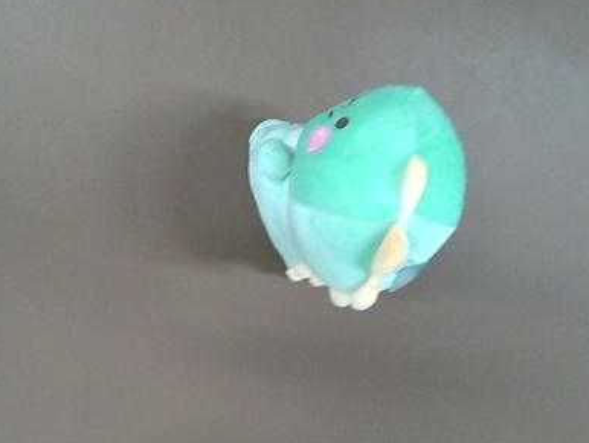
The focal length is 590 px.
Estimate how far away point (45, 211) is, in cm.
48.4
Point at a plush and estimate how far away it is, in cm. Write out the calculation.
Pixel: (359, 188)
Edges: (338, 106), (392, 291)
Size in the image = sqrt((392 - 338)^2 + (291 - 106)^2) = 193 px
True size ≈ 11.3 cm
Depth = focal length * true size / size in the image = 590 * 11.3 / 193 = 34.5 cm
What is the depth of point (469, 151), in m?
0.50
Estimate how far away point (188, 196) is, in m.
0.49
